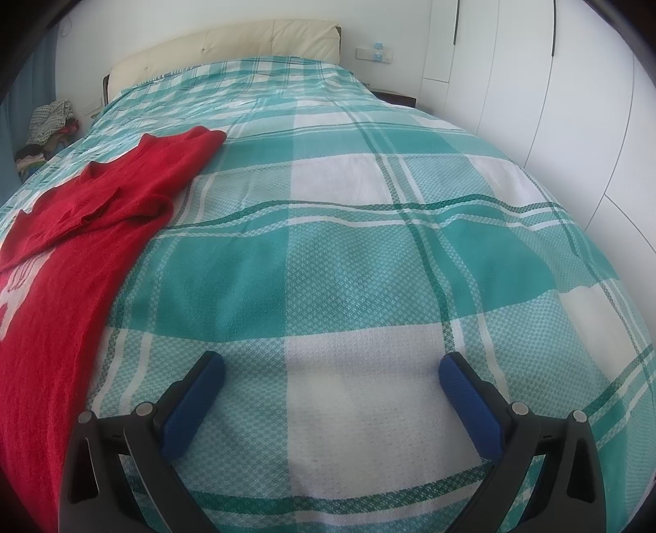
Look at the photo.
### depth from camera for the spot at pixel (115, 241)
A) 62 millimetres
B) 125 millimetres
B)

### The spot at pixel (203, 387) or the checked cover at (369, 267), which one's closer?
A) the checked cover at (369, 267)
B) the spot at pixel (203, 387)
B)

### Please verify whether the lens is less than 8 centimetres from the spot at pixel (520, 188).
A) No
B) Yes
A)

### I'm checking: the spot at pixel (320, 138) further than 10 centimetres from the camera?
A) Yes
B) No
A)

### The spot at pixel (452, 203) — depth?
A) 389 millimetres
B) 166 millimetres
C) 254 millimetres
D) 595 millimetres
B)

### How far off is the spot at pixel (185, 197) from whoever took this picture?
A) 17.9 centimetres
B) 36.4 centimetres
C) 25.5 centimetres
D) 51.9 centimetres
A)

